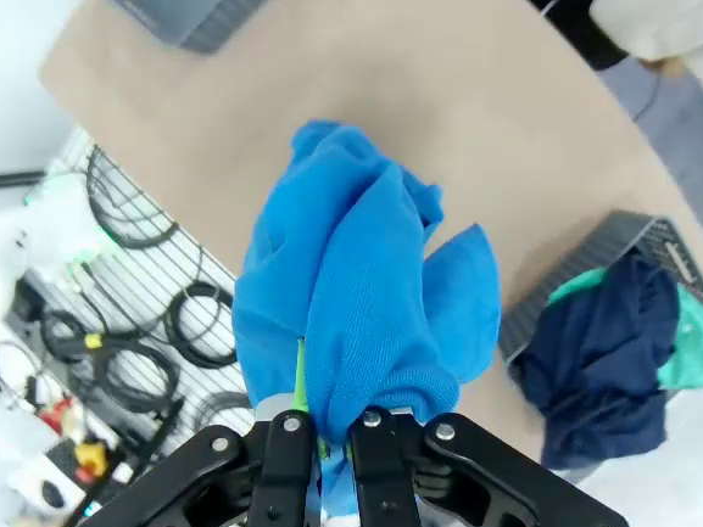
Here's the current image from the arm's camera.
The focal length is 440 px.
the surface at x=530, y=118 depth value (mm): 565
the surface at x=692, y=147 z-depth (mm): 1344
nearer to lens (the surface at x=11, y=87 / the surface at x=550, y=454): surface at x=550, y=454
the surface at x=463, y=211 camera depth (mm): 608
